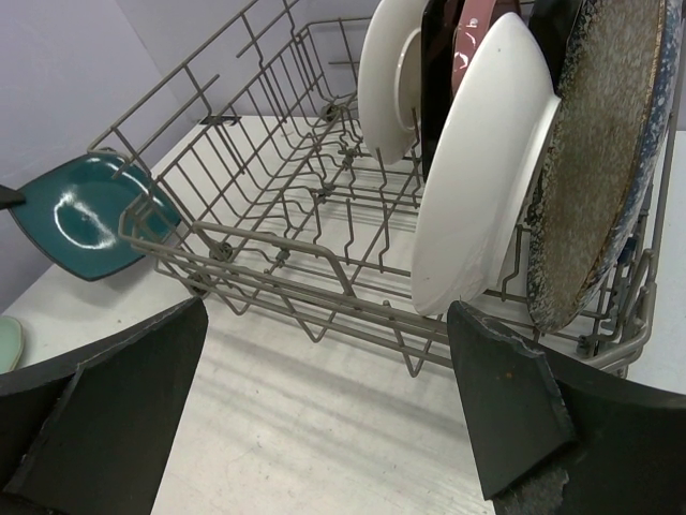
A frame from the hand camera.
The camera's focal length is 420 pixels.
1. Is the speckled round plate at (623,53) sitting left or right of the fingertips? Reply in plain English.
Compared with the jaws, the speckled round plate at (623,53) is off to the right.
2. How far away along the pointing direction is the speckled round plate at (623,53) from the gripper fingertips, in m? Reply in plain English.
In the gripper's forward direction, the gap from the tips to the speckled round plate at (623,53) measures 0.198 meters.
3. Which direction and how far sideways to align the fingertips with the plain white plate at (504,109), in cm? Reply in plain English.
Compared with the fingertips, the plain white plate at (504,109) sits off to the side by 7.7 centimeters to the right.
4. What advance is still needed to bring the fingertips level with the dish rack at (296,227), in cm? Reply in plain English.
To be level with the dish rack at (296,227), the gripper must still advance 31.8 centimeters.
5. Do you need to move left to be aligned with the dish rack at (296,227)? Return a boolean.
True
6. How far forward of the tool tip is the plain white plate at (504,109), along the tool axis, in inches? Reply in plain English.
In the pointing direction, the distance still to close between the jaws and the plain white plate at (504,109) is 3.5 inches.
